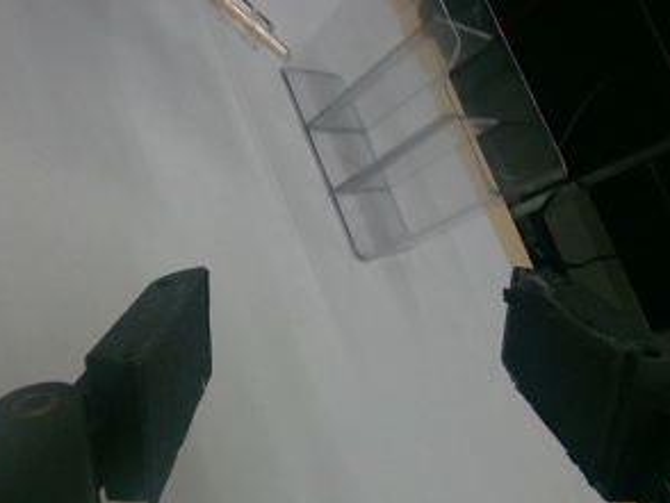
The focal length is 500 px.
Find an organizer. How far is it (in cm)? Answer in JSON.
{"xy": [415, 142], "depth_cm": 23.5}
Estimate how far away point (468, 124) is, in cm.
25.8
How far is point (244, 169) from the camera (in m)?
0.245
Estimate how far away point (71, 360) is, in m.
0.164
